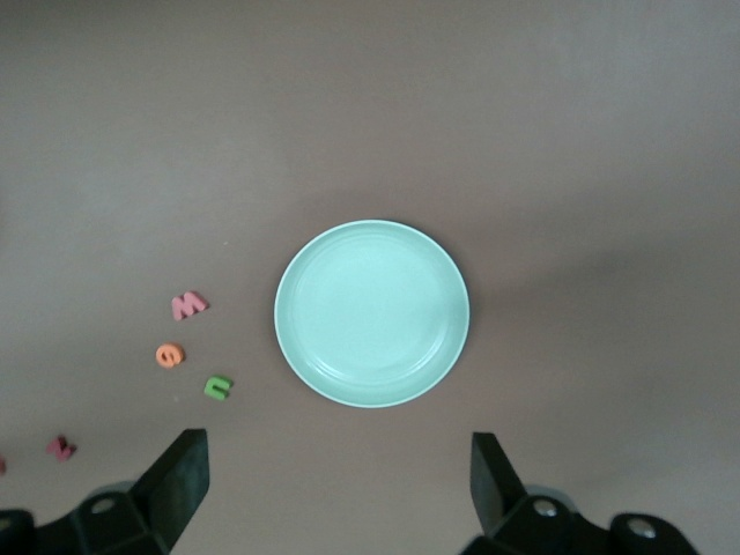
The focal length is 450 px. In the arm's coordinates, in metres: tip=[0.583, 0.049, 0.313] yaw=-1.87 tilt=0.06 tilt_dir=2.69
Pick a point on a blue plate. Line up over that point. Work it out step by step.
Blue plate: pixel (374, 306)
Spot straight below the gripper: (362, 284)
Gap right in the image ≈ 0.012 m
Gap up in the image ≈ -0.025 m
Image right, in the arm's axes = (cos(yaw), sin(yaw)) = (cos(-1.87), sin(-1.87)) = (-0.295, -0.956)
Image up, in the arm's axes = (-sin(yaw), cos(yaw)) = (0.956, -0.295)
Move = gap right * image right + gap up * image up = 0.012 * (-0.295, -0.956) + (-0.025) * (0.956, -0.295) = (-0.027, -0.004) m
Goal = tip + move = (0.583, 0.049) + (-0.027, -0.004) = (0.556, 0.045) m
Length of the move = sqrt((-0.027)^2 + (-0.004)^2) = 0.027 m
Lined up before moving (within 0.02 m)? 0.027 >= 0.02, so no
